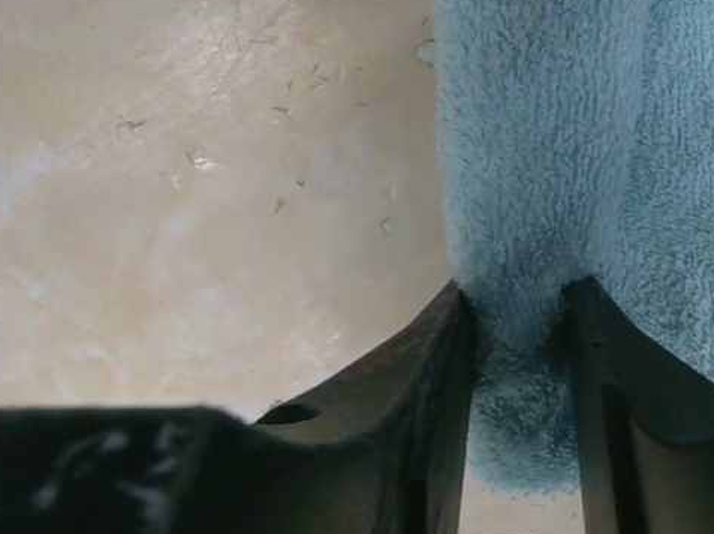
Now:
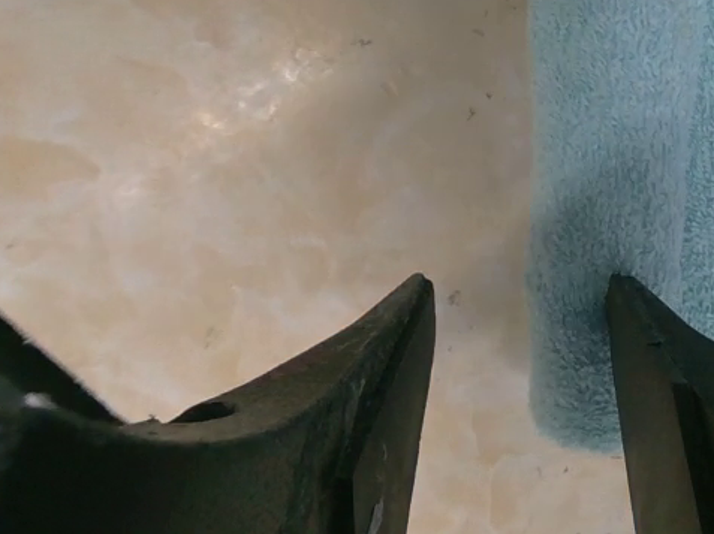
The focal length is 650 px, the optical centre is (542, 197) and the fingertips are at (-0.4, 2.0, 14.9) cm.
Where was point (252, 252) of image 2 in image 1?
[14, 366]
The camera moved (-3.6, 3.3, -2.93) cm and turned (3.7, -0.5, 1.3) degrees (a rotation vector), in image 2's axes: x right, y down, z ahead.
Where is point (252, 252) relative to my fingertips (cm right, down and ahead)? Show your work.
Same point in image 1: (14, 366)
Lens distortion: small
With the camera's turn undone = (14, 366) rotated by (-3.7, 0.5, -1.3) degrees = (18, 422)
Shift in x = 18 - 252 = -234 px
Pixels from centre = 18 - 542 = -524 px
Depth = (focal length * move right - pixels from centre * move ahead) / shift = (650 * (-3.6) - (-524) * (-2.93)) / (-234) = (-2340 - 1535.32) / (-234) = -3875.32 / (-234) = 16.6 cm
Right of the camera = (x - centre x) * depth / focal length = (252 - 542) * 16.6 / 650 = -7.4 cm
Down from the camera = (y - centre y) * depth / focal length = (252 - 197) * 16.6 / 650 = 1.4 cm
Offset = (right, down, depth) - fingertips = (-7.4, 1.4, 16.6) - (-0.4, 2.0, 14.9) = (-7.0, -0.6, 1.7) cm
Between the fingers? no
